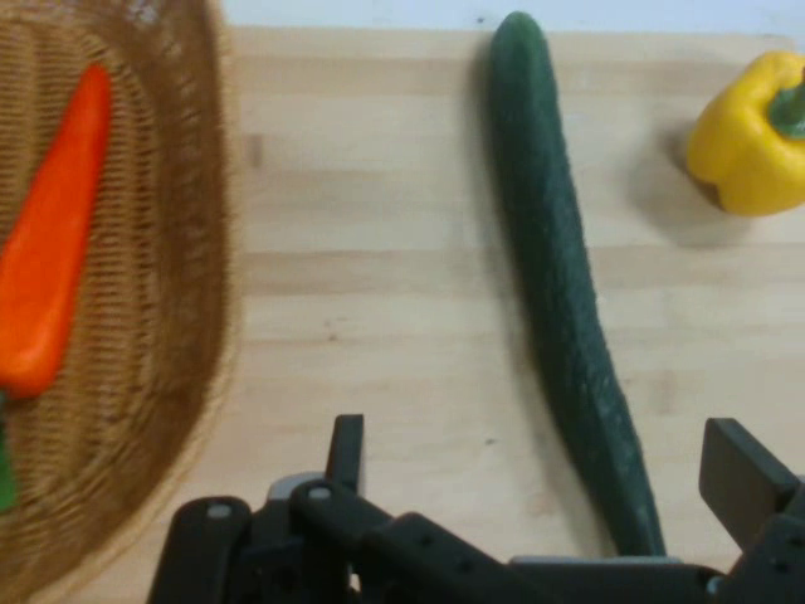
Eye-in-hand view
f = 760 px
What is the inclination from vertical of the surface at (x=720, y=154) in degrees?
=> 1 deg
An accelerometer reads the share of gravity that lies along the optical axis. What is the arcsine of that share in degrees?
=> 73 deg
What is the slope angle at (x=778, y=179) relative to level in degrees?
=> 77 deg
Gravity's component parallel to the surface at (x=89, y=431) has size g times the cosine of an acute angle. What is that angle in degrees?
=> 90 deg
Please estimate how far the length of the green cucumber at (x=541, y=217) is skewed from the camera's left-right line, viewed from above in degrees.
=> 79 deg
